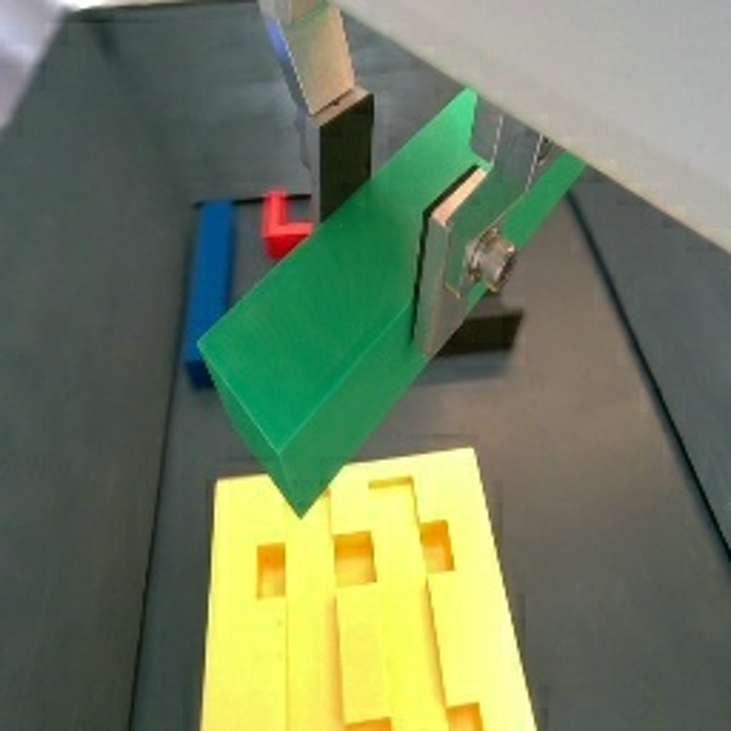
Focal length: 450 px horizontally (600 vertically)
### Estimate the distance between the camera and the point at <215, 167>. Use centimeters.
62.6 centimetres

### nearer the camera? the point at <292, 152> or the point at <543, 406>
the point at <543, 406>

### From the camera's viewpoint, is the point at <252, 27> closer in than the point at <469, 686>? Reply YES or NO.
NO

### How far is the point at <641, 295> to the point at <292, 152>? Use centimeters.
47.9 centimetres

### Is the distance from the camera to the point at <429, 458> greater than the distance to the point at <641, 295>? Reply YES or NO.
NO

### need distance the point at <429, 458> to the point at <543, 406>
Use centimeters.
16.6 centimetres

